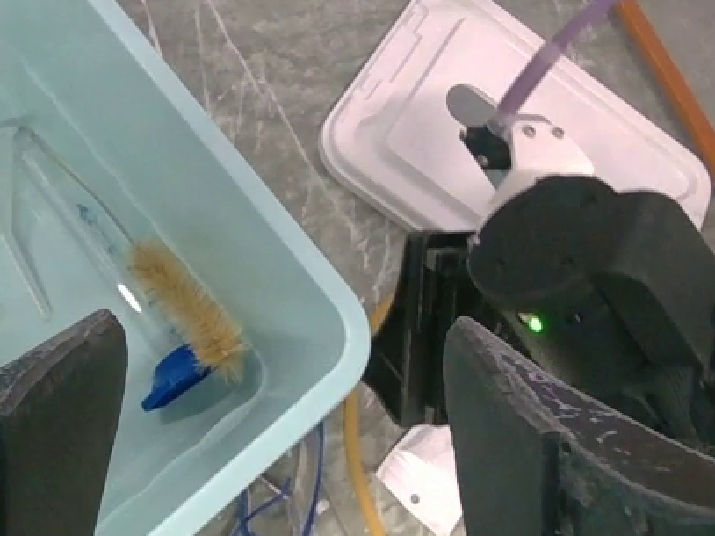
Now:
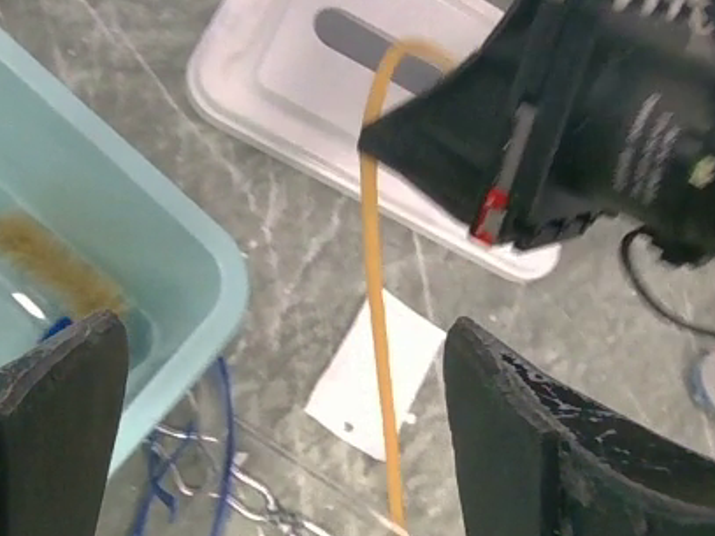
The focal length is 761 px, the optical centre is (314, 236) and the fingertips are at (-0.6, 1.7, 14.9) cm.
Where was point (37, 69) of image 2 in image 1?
[194, 106]
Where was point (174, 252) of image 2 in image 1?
[296, 297]
